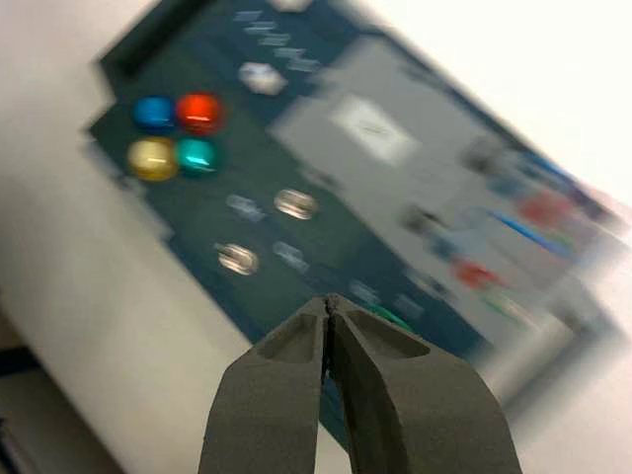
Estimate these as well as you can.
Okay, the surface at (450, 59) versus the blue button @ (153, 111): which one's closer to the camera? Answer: The blue button @ (153, 111).
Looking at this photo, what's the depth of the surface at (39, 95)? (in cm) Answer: 42.0 cm.
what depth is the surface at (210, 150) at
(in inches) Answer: 11.6 in.
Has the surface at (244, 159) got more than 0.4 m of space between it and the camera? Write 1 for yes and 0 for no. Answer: 0
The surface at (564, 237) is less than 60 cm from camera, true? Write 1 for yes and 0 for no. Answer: 1
